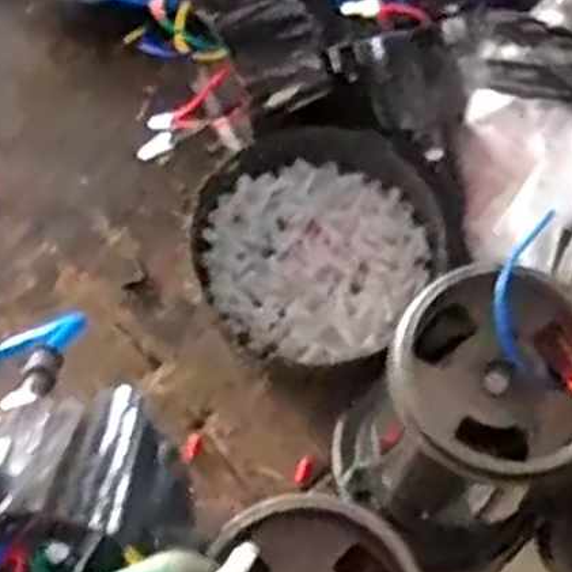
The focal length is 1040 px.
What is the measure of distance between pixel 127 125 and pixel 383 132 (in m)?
0.170

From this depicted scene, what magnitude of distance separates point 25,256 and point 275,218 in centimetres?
15.2

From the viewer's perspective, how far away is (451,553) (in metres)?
0.546

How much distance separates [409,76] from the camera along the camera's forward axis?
1.945 ft

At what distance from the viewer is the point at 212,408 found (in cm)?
59.3

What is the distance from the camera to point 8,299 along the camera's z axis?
2.033ft

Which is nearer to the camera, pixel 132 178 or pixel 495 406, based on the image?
pixel 495 406

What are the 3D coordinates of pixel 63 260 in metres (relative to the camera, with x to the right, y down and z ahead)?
(-0.134, -0.016, 0.630)

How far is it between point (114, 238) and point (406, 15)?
220mm

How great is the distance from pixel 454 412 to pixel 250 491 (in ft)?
0.612

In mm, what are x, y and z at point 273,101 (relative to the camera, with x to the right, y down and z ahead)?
(-7, -109, 608)

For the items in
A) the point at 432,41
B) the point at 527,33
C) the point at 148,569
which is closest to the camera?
the point at 148,569

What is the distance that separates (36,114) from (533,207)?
315mm

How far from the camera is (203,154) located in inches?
25.89

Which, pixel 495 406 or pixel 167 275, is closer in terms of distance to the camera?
pixel 495 406

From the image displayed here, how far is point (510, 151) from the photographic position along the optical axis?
593 mm

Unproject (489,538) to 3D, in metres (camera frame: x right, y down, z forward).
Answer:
(0.107, 0.132, 0.545)

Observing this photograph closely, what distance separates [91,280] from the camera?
622mm

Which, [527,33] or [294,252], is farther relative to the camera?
[294,252]

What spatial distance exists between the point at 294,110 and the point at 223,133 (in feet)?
0.221

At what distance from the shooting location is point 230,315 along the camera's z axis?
59.5 cm

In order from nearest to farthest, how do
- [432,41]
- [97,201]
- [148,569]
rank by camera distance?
[148,569] < [432,41] < [97,201]

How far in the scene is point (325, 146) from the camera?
61.4 centimetres
